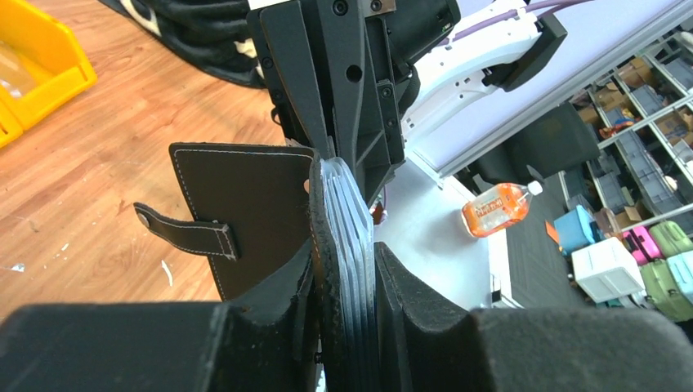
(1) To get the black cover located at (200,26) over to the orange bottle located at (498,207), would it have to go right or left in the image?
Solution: Right
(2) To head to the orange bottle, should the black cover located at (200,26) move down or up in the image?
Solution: Down
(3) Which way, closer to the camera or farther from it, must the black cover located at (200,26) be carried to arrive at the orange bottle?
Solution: Farther
